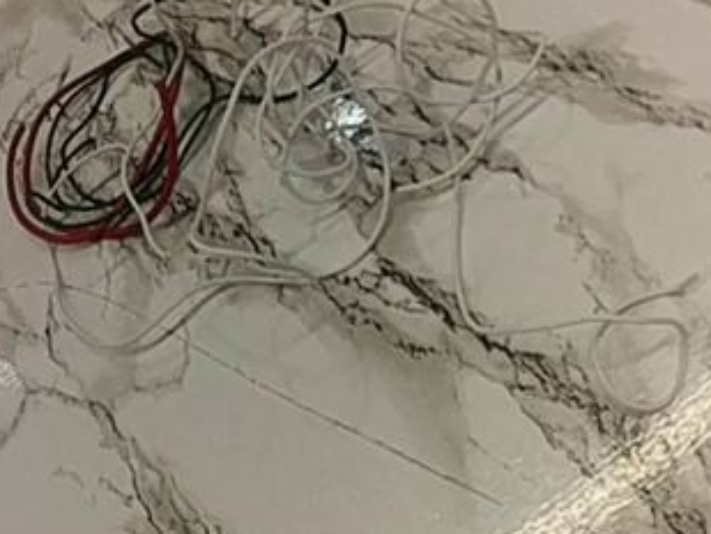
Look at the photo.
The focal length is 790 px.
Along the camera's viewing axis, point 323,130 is 27.4 cm out.
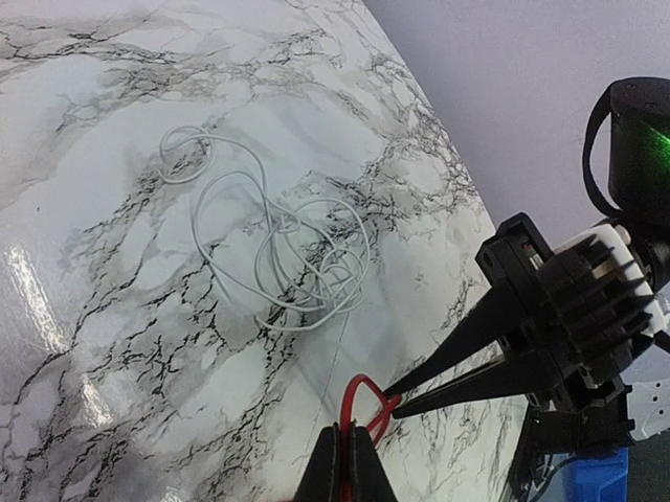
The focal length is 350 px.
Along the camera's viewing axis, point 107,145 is 14.2 cm out.
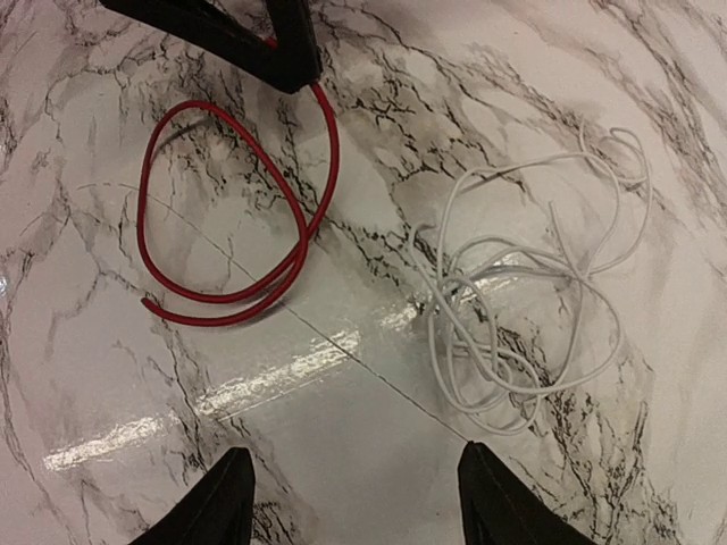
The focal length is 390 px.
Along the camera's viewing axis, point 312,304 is 14.3 cm out.
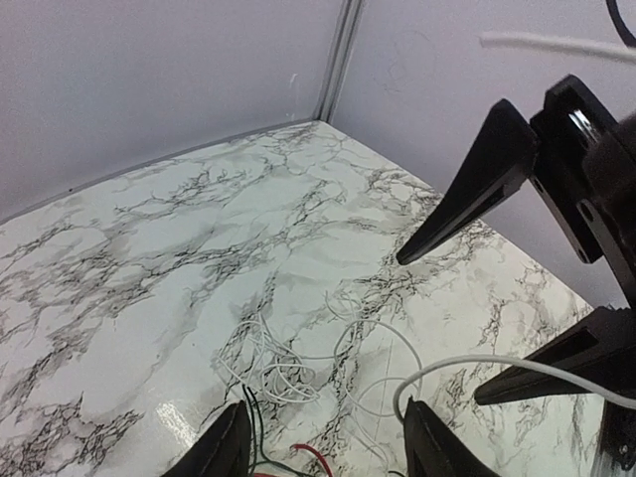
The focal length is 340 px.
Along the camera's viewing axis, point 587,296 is 49.7 cm out.
